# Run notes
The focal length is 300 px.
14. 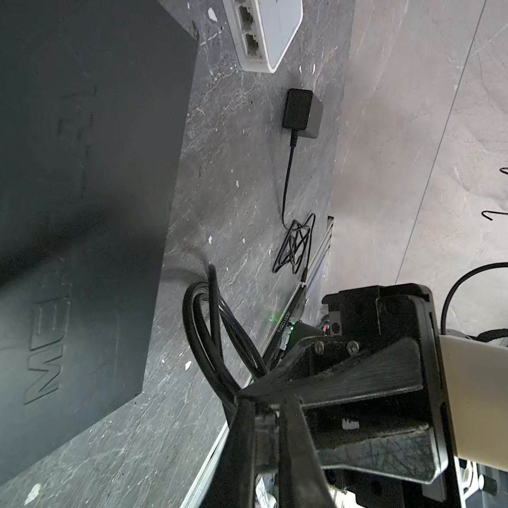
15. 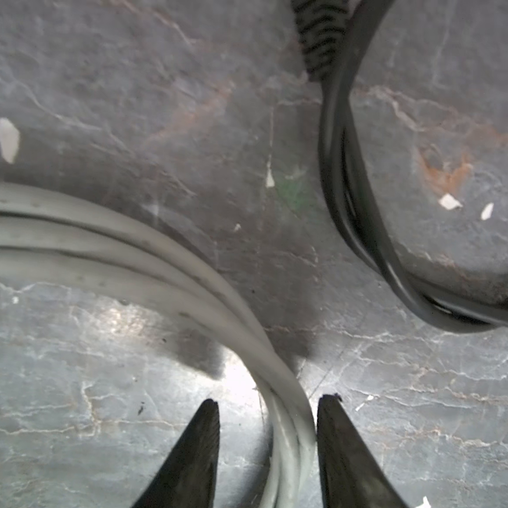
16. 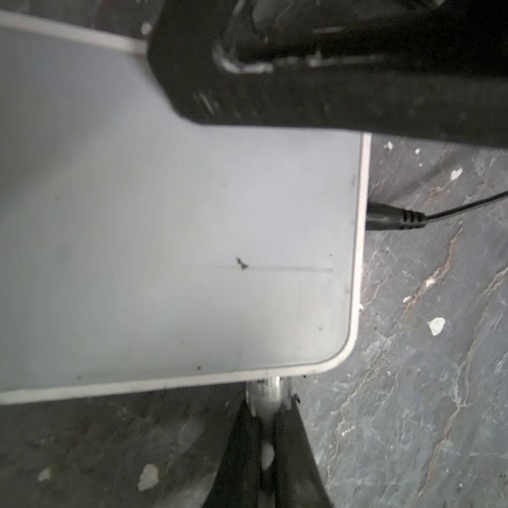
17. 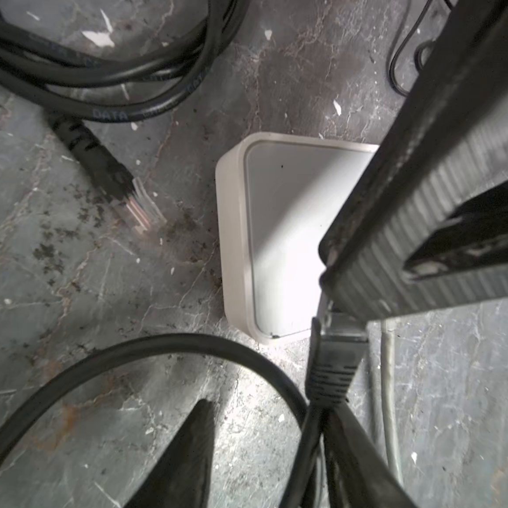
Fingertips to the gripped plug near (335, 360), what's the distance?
38 millimeters
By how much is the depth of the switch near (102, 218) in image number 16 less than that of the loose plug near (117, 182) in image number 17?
31 millimeters
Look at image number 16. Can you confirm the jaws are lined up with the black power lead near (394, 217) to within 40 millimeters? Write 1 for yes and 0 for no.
0
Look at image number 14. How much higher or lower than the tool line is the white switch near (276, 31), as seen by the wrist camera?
up 120 millimeters
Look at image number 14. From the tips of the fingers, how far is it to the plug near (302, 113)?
262 millimeters
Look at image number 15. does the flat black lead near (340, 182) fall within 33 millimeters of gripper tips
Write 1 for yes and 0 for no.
0
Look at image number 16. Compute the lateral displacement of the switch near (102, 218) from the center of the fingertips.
left 38 millimeters
